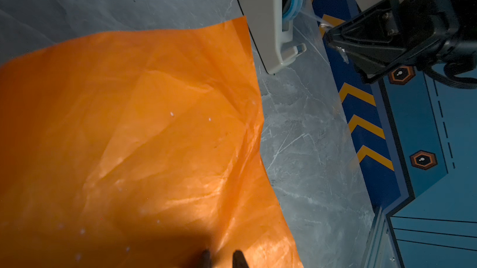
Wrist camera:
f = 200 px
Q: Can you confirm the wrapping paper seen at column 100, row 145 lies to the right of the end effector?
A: No
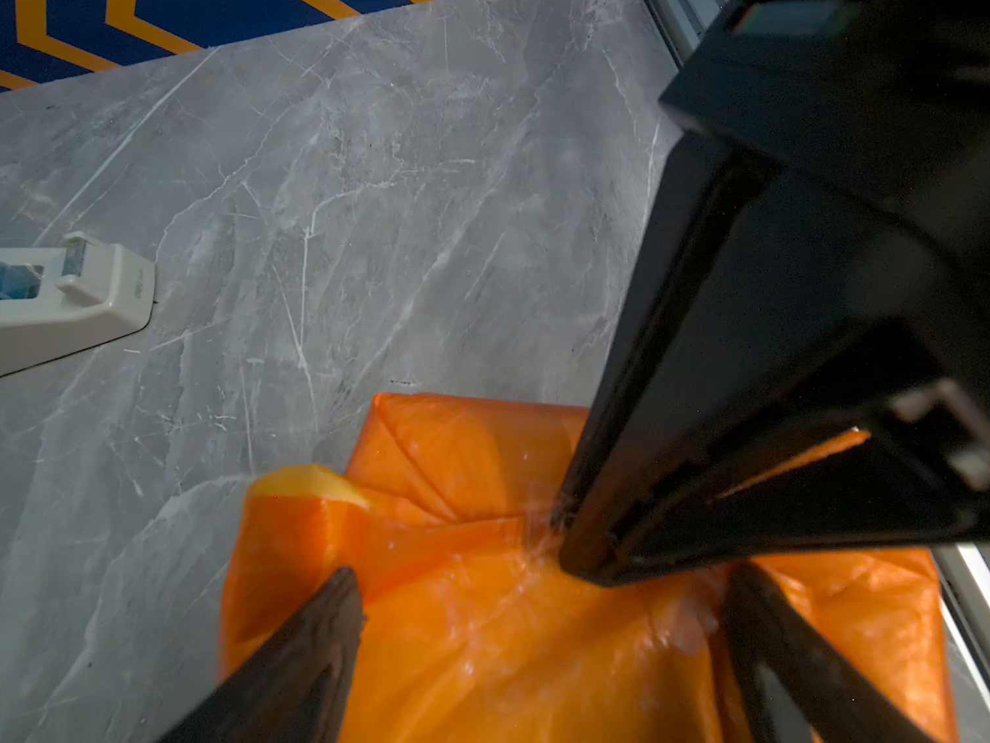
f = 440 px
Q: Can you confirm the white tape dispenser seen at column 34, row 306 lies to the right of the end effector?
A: No
